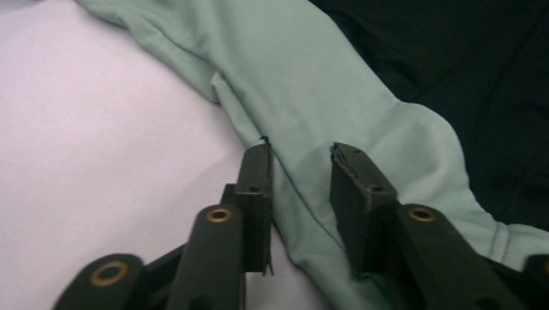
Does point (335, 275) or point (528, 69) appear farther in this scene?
point (528, 69)

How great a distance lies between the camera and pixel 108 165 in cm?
11.6

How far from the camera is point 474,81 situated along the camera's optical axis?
0.126 m

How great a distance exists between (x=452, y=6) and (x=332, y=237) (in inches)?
6.22

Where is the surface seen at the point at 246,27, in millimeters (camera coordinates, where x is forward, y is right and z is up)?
(128, -13, 56)

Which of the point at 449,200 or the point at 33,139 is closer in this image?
the point at 449,200

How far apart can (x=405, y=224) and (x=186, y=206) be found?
0.248 ft

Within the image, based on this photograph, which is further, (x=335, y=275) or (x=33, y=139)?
(x=33, y=139)

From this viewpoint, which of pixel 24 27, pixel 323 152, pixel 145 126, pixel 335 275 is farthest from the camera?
pixel 24 27

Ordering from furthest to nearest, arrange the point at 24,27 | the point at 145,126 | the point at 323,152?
the point at 24,27
the point at 145,126
the point at 323,152

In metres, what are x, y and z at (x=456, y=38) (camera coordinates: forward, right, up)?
(0.144, 0.090, 0.058)

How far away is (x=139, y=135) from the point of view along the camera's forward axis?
0.401 ft

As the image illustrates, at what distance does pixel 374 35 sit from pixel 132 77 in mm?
117

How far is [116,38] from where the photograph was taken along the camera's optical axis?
0.484ft

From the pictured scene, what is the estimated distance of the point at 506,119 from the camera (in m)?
0.115

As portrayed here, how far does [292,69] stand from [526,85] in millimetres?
102

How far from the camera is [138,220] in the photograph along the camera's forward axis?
106 millimetres

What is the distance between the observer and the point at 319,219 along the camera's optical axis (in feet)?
0.295

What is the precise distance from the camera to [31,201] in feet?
0.355

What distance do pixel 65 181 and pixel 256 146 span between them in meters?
0.078

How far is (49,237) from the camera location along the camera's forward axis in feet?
0.336

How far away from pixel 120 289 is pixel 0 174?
10.2 cm

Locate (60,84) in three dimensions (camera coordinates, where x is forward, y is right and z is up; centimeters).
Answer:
(13.3, -10.0, 3.3)
